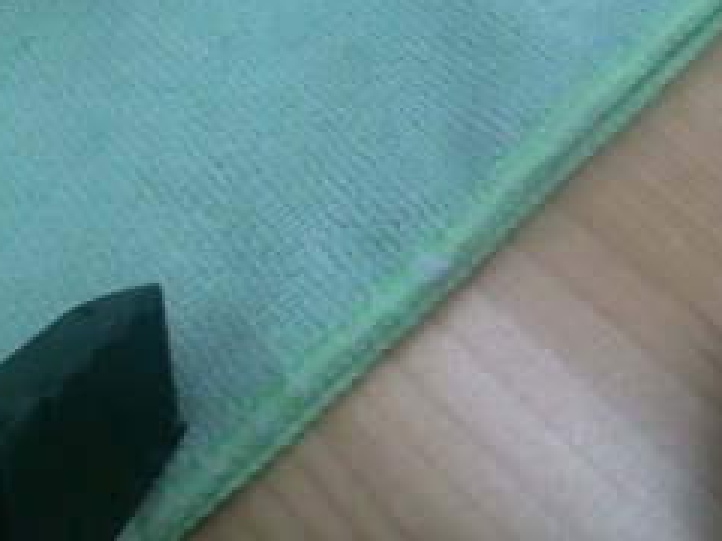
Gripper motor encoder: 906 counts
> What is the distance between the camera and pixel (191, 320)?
The z-distance from the camera to pixel (191, 320) is 9.8 cm.
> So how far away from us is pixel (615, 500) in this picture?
The z-distance from the camera to pixel (615, 500) is 9.1 cm.
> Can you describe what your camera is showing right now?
I see a close-up of a folded green cloth with a brighter green edge lying on a light wood-grain surface, with a dark gripper finger at the lower left.
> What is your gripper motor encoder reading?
My gripper motor encoder reads 906 counts.
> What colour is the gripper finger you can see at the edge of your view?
It is a very dark colour, close to black.
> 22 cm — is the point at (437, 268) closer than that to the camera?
yes
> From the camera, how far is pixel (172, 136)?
In this image, the depth of pixel (172, 136) is roughly 11.6 cm.
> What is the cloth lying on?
The cloth is lying on a wood-grain surface.
